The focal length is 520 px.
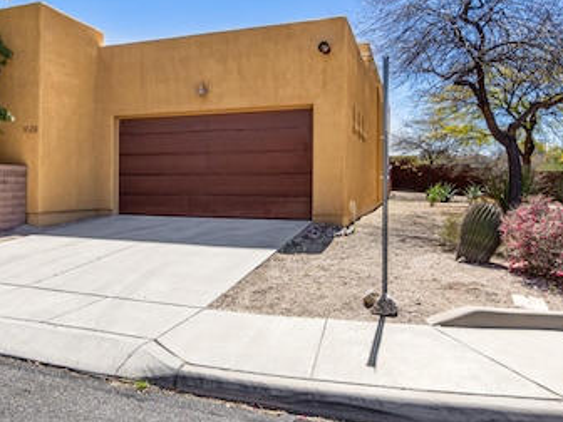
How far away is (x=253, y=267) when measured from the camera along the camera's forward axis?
7.63 meters

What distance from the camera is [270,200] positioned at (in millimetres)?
12358

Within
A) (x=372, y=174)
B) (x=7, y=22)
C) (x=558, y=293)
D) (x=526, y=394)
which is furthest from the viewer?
(x=372, y=174)

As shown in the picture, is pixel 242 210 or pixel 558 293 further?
pixel 242 210

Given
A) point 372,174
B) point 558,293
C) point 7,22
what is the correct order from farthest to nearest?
point 372,174
point 7,22
point 558,293

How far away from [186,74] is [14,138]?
4325 millimetres

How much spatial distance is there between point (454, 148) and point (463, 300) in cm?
2818

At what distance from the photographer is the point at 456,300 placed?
615 cm

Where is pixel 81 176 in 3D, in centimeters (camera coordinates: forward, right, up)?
(1234, -498, 86)

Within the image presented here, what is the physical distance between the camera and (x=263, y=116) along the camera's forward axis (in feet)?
40.5

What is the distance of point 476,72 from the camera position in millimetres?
13148

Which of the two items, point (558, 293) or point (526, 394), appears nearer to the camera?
point (526, 394)

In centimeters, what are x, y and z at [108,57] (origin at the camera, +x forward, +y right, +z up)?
(1298, -452, 400)

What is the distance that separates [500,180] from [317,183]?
7.38 meters

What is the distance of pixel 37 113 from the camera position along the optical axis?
10787mm

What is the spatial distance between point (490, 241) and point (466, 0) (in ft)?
21.1

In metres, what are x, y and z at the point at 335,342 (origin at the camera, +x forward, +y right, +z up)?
(4.70, 0.45, -1.15)

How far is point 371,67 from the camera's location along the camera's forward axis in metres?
19.0

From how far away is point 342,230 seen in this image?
1126 cm

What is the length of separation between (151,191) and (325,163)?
4.51 metres

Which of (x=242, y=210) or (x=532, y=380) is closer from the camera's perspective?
(x=532, y=380)

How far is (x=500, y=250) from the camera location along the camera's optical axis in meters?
9.39

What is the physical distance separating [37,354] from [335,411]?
2573 millimetres
